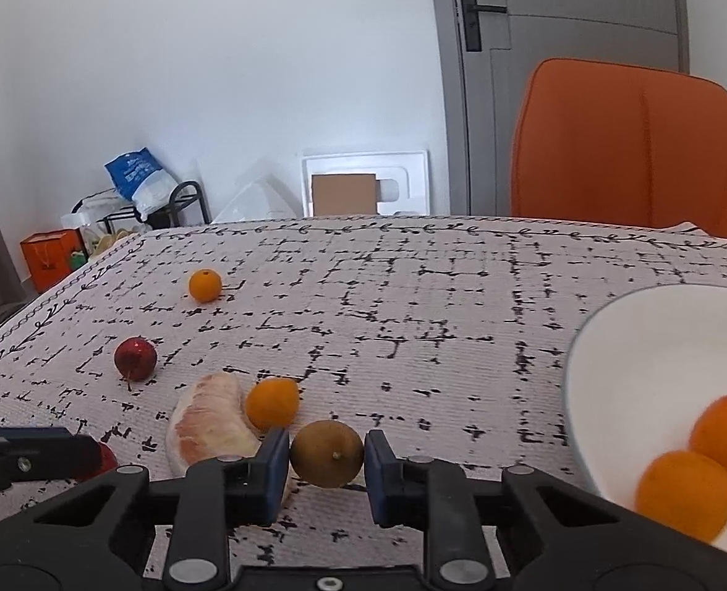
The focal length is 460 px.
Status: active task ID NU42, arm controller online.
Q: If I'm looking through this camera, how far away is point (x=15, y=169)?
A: Around 197.5 centimeters.
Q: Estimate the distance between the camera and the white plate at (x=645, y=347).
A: Maybe 19.6 centimeters.
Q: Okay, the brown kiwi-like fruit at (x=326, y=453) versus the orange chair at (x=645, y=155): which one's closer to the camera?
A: The brown kiwi-like fruit is closer to the camera.
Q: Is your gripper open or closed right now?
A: Partly closed, around a round object
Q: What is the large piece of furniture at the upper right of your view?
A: An orange chair
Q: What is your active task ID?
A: My active task ID is NU42.
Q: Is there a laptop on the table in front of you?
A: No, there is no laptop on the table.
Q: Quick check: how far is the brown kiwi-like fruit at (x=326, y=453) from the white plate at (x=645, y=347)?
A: It's about 16.8 centimeters.
